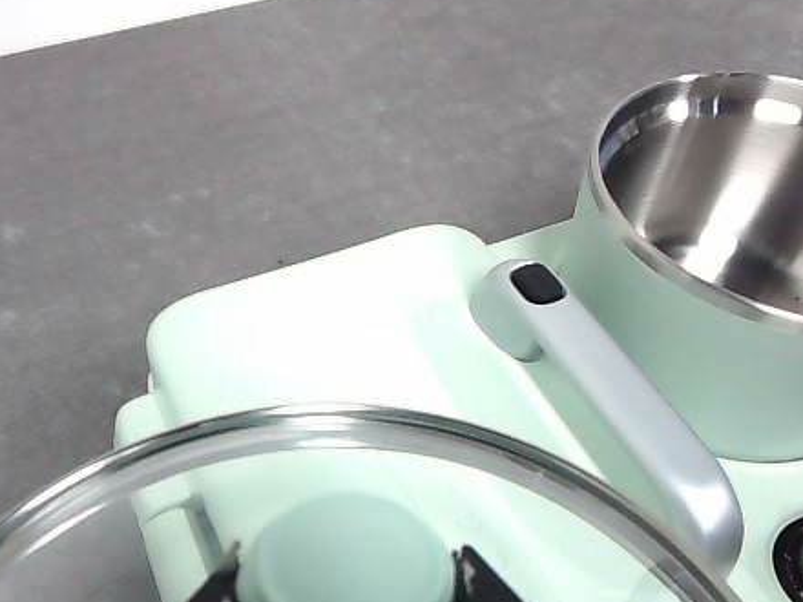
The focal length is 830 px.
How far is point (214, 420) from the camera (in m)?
0.182
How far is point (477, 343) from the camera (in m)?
0.347
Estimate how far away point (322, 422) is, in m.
0.185
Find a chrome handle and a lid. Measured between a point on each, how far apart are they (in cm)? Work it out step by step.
Chrome handle: pixel (641, 444), depth: about 27.9 cm
Lid: pixel (77, 577), depth: about 16.1 cm
Offset across the image: about 15.2 cm
Depth offset = 27.9 - 16.1 = 11.8 cm
Total distance = sqrt(offset across the image^2 + depth offset^2) = sqrt(15.2^2 + 11.8^2) = 19.2 cm
